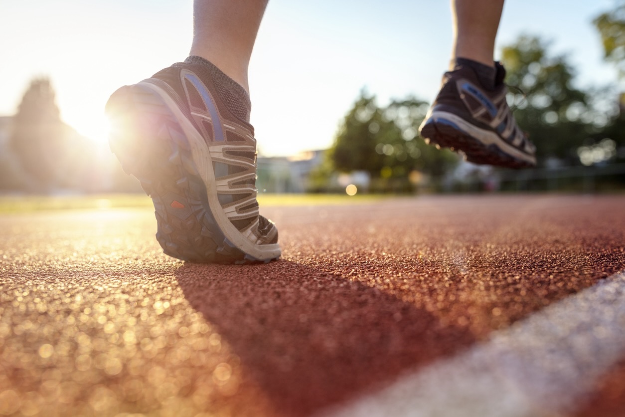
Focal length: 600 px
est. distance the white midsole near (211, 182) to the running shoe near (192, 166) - 3.2cm
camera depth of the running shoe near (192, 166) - 64.4cm
